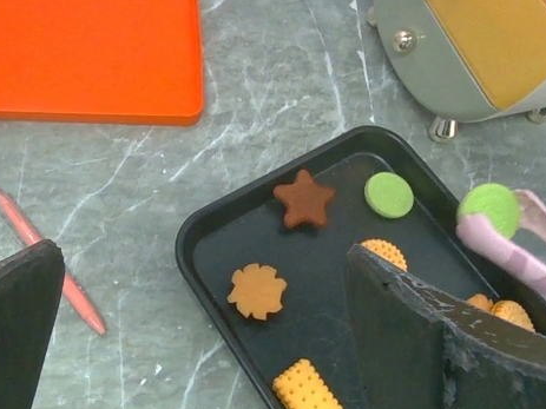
Distance of the spot at 385,12 from the lens?
1) 10 in 2) 42 in 3) 20 in

3)

Along the viewing direction, how far away is the spot at 357,124?
1) 10 in 2) 20 in 3) 38 in 4) 72 in

2)

Give the depth of the spot at 317,256 relative to the camera.
1) 56 in 2) 31 in 3) 102 in 4) 17 in

4)

